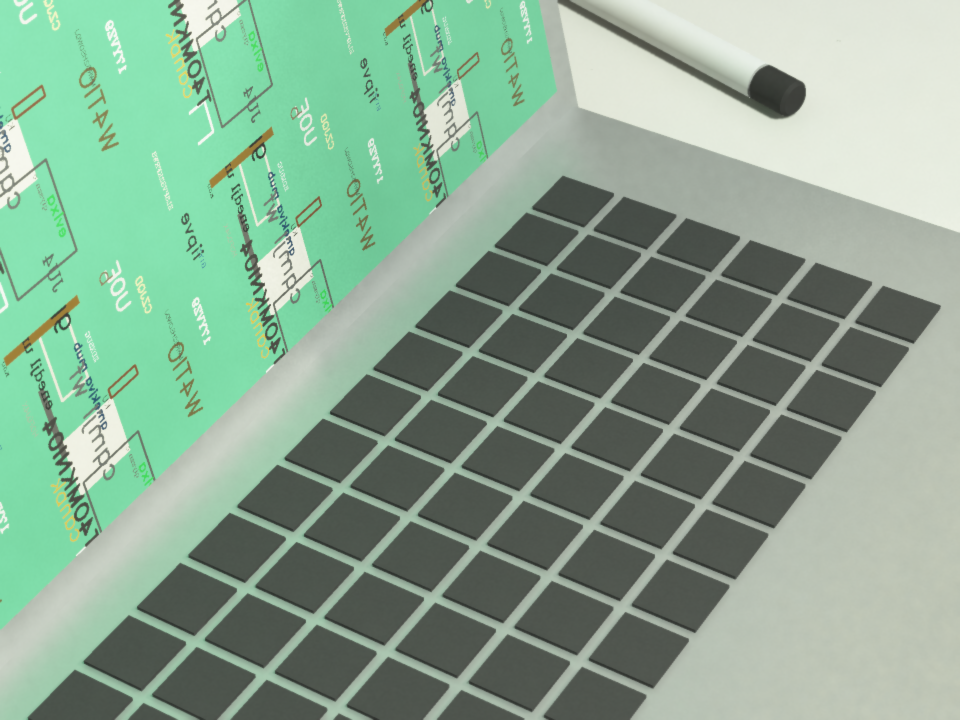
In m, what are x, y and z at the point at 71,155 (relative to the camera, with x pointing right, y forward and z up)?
(-0.088, 0.542, 0.044)

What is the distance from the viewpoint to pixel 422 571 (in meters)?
0.570

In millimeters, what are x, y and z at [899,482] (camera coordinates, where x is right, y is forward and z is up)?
(98, 589, -29)

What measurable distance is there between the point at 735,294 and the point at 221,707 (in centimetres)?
18.2

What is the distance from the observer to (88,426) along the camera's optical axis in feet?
1.844

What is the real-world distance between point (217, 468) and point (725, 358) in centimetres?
12.9

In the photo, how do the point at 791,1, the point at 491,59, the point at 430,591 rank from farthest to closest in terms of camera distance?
the point at 791,1 > the point at 491,59 > the point at 430,591

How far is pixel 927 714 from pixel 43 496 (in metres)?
0.197

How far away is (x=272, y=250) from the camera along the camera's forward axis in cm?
60.6

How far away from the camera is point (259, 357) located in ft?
1.999

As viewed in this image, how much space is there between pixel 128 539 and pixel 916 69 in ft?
0.956

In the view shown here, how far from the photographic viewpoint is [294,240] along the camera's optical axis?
2.010 feet

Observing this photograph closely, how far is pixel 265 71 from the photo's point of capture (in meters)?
0.592

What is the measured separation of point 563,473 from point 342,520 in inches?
2.11

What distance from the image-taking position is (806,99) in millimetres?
729

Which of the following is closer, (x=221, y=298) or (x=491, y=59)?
(x=221, y=298)

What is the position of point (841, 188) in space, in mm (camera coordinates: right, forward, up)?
(100, 696, 47)

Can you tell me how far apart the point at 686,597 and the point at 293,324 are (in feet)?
0.408

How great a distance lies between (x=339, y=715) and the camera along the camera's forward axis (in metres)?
0.538

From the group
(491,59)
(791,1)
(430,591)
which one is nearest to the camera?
(430,591)

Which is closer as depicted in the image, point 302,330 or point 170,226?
point 170,226

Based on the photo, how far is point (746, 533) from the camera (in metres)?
0.576
